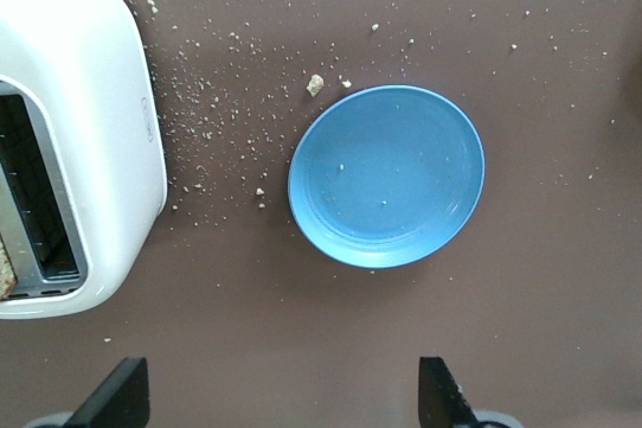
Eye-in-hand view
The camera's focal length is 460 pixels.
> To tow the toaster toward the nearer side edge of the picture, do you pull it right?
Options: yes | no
no
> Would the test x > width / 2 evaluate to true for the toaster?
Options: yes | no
no
